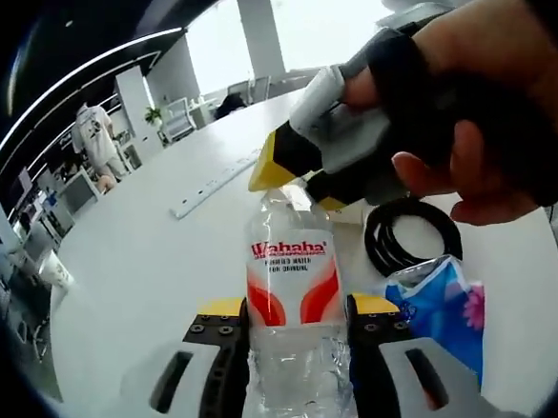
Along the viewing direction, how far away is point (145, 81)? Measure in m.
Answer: 3.845 m
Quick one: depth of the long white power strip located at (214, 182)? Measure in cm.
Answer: 35.8 cm
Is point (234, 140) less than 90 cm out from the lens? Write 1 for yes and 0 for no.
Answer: 1
